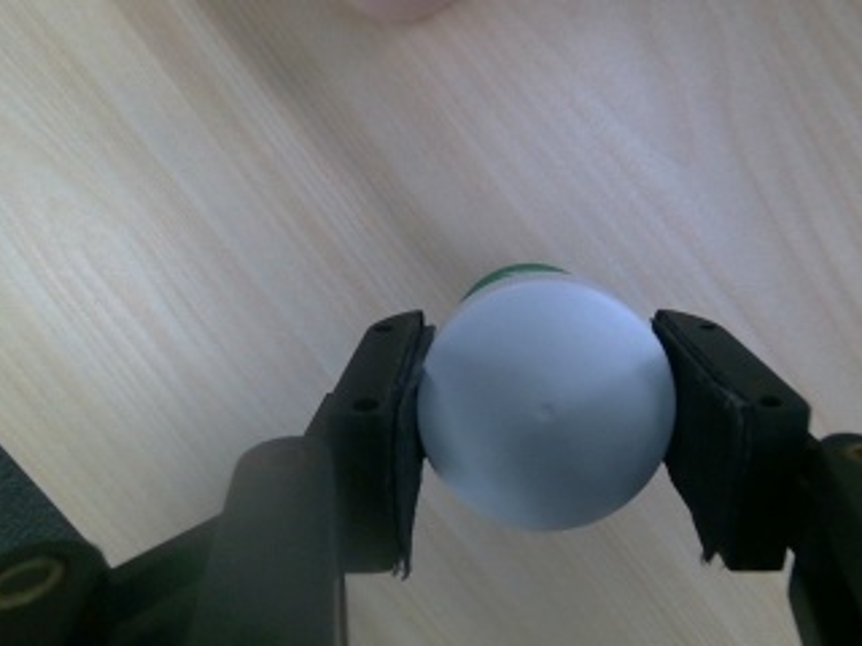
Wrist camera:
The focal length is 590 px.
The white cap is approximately 38 mm in width.
